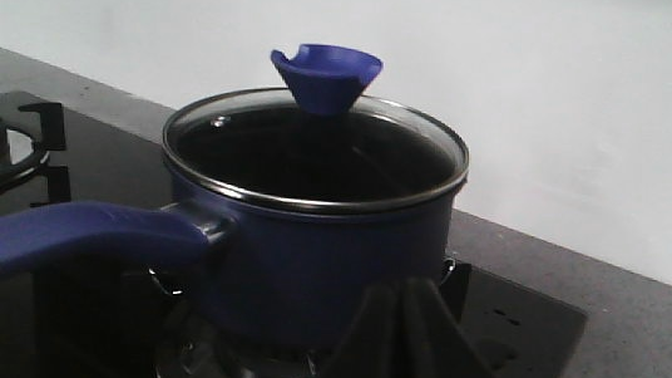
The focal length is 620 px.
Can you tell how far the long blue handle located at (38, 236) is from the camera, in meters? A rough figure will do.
0.21 m
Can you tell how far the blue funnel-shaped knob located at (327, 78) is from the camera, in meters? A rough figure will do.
0.31 m
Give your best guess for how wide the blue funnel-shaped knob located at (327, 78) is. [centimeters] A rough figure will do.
5 cm
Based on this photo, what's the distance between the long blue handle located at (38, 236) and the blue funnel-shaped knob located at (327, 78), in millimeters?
148 mm
